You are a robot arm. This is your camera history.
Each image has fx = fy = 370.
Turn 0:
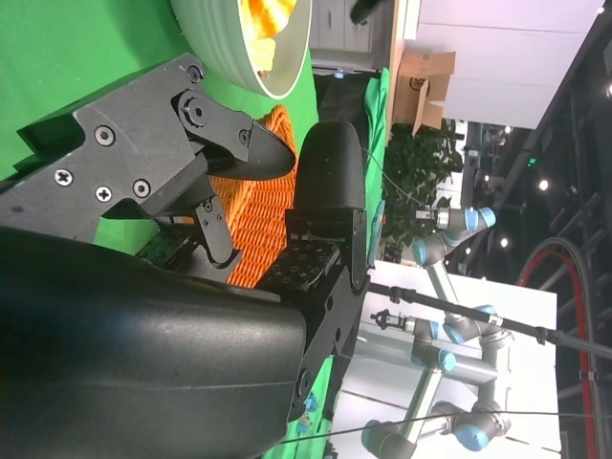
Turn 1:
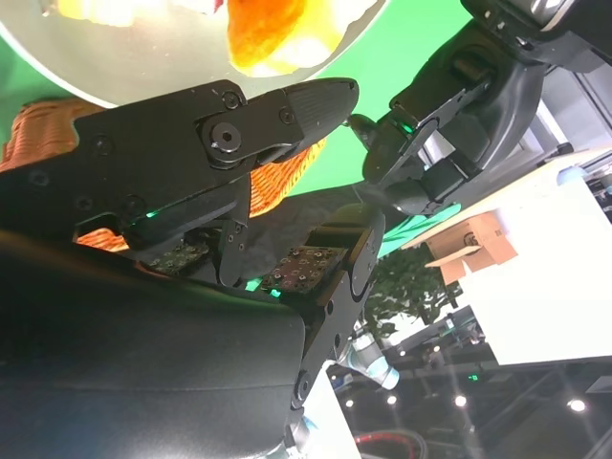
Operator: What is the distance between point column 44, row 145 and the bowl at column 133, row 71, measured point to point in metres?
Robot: ~0.09 m
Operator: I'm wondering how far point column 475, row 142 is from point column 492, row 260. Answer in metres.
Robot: ~2.15 m
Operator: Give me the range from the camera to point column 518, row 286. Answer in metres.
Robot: ~2.34 m
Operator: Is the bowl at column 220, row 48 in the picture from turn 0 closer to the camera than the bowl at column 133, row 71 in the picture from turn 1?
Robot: nope
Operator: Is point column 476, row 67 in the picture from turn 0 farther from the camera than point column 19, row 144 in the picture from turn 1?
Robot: yep
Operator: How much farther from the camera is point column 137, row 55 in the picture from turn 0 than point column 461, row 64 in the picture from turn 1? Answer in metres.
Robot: 0.06 m
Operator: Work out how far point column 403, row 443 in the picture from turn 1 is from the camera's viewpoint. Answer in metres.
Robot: ~4.91 m
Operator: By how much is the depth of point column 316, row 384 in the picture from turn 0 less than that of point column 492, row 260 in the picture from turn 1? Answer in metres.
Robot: 1.19 m
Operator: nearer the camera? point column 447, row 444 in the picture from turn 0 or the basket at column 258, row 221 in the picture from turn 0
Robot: the basket at column 258, row 221 in the picture from turn 0
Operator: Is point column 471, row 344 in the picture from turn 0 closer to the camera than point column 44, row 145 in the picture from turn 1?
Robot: nope
